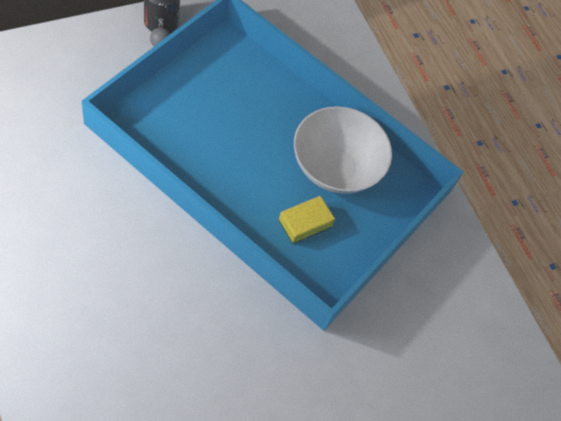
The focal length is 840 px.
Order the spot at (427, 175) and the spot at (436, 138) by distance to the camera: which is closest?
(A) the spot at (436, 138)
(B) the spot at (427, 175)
B
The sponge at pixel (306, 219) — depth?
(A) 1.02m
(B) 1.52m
B
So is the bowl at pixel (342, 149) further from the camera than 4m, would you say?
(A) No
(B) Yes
A
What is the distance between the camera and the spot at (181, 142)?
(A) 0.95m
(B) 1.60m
B
